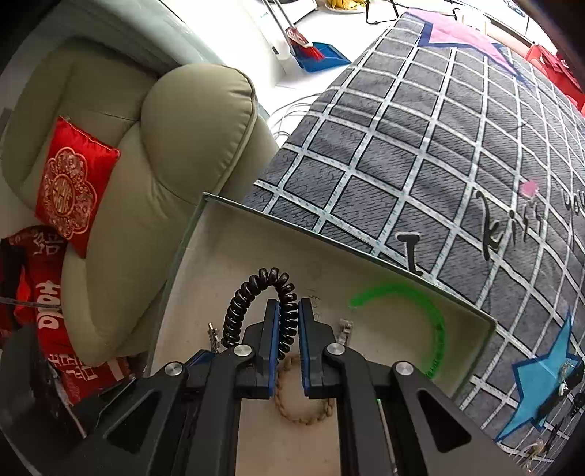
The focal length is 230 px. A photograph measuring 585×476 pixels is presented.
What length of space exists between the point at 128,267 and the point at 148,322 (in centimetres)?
25.1

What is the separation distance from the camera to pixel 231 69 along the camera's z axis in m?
0.31

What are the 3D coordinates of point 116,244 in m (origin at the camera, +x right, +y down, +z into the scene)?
(-0.397, -0.012, 0.415)

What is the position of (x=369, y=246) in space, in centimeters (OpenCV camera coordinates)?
(5.5, -0.2, 14.2)

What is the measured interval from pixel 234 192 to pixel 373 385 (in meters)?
0.45

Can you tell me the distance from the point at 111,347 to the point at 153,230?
467mm

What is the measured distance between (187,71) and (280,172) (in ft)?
1.42

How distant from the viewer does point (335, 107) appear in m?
0.16

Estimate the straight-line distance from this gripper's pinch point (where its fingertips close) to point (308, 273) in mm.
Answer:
31

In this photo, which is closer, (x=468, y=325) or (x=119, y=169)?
(x=468, y=325)

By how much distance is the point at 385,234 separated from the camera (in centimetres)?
13.9

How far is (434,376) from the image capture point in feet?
0.35

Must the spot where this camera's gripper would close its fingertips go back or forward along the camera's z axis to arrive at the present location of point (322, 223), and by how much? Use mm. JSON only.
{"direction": "forward", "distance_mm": 26}

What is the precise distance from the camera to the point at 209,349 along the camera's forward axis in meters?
0.17

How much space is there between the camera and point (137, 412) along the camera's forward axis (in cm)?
4.3

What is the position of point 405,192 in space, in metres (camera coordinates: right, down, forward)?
(0.082, -0.040, 0.137)

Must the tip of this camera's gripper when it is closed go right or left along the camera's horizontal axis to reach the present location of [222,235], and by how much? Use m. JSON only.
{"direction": "left", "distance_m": 0.054}

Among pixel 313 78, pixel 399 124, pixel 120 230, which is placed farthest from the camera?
pixel 313 78

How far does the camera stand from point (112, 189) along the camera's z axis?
1.495 feet

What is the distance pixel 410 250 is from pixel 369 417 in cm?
11.4

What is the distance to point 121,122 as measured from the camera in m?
0.53

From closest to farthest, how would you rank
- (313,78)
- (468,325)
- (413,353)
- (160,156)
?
(468,325) < (413,353) < (160,156) < (313,78)

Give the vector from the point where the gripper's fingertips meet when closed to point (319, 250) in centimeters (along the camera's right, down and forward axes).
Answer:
(1.9, -3.6, 1.1)

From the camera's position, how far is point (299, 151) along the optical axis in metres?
0.17

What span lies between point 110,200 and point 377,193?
2.016 feet

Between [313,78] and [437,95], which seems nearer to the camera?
[437,95]

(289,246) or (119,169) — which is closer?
(289,246)
